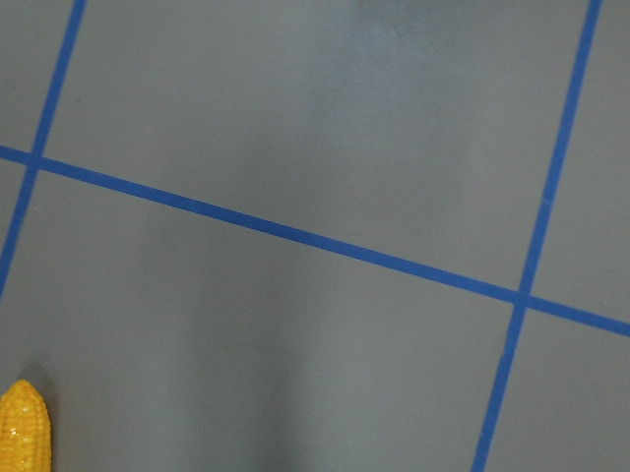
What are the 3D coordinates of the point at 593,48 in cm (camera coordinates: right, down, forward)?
(22.4, -15.0, 36.4)

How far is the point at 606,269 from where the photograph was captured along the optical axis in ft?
1.184

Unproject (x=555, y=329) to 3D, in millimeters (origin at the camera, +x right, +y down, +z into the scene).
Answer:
(191, 76, 360)

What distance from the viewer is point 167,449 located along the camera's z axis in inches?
14.12

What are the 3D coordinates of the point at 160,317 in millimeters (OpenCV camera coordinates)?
(-123, 66, 361)

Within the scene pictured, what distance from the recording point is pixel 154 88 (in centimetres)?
36.4

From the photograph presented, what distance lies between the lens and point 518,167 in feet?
1.188

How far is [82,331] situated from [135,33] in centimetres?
24.3

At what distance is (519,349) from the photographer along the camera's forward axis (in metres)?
0.360

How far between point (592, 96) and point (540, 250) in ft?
0.428

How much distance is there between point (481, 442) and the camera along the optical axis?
35.8 centimetres

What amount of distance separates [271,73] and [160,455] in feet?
1.040

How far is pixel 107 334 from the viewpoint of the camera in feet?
1.184

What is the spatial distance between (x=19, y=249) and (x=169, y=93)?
0.173 metres

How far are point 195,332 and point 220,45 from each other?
23.1cm

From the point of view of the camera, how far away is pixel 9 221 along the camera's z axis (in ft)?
1.191

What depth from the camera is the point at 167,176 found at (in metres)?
0.363

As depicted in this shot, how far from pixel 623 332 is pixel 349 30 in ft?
1.068
